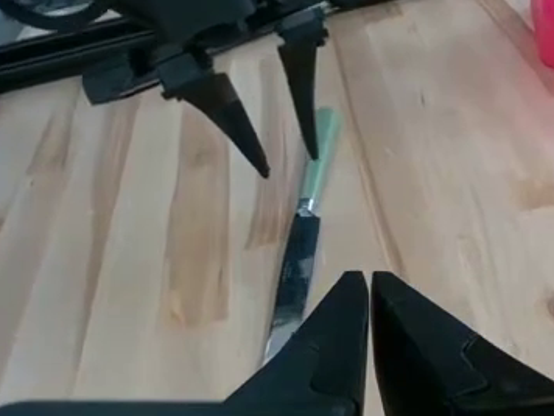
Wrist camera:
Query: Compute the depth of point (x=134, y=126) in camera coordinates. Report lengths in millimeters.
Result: 453 millimeters from the camera.
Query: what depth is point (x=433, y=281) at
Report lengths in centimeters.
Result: 27.3 centimeters, roughly.
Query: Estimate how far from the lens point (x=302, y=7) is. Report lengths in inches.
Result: It's 11.2 inches away.
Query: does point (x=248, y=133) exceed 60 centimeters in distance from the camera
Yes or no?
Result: no
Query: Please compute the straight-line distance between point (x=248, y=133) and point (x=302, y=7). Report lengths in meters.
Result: Roughly 0.079 meters.
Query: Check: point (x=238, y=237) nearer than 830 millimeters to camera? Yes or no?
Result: yes
